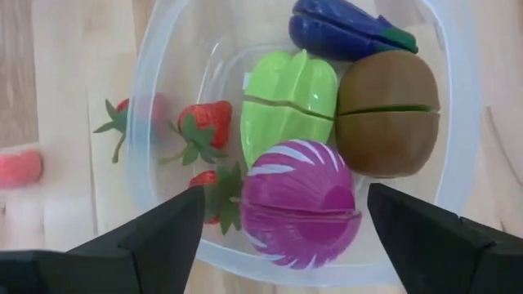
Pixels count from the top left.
Relative to the magenta cabbage, the brown kiwi is on the right in the image.
versus the dark purple eggplant, the magenta cabbage in camera depth: closer
Vertical direction of the dark purple eggplant from the brown kiwi in the frame: up
the on-screen vertical direction for getting the dark purple eggplant to the magenta cabbage is down
